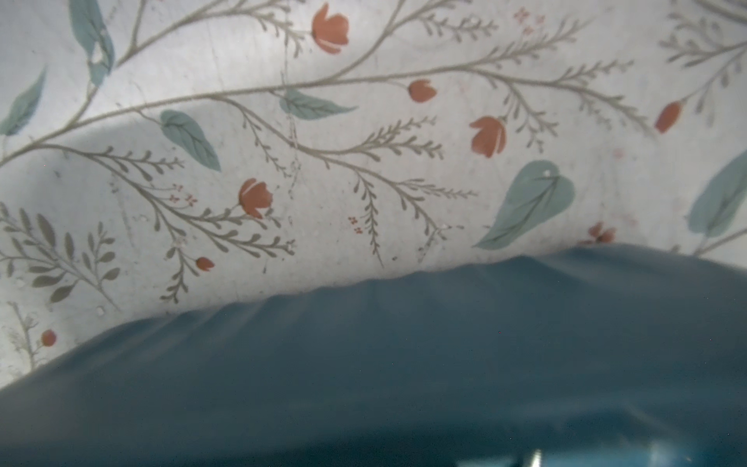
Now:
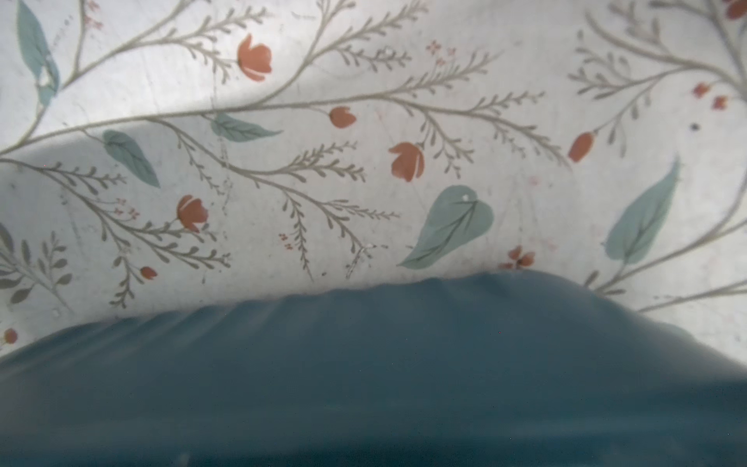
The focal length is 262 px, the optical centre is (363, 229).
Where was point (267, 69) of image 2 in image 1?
[344, 41]
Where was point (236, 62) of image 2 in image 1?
[310, 34]
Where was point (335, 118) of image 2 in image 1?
[414, 92]
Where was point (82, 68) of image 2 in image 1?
[140, 43]
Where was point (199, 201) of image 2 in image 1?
[263, 184]
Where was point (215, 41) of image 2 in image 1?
[288, 11]
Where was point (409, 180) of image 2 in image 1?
[489, 156]
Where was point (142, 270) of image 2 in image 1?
[198, 261]
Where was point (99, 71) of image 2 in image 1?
[159, 46]
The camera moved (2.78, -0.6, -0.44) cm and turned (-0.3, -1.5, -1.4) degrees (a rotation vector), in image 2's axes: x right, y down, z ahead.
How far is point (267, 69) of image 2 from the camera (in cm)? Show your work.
Same point in image 1: (344, 41)
Lens distortion: small, but non-square pixels can throw off triangulation
Depth by eye ≈ 8.3 cm
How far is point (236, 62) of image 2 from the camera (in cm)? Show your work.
Same point in image 1: (310, 34)
Lens distortion: small, but non-square pixels can throw off triangulation
Depth by eye ≈ 8.3 cm
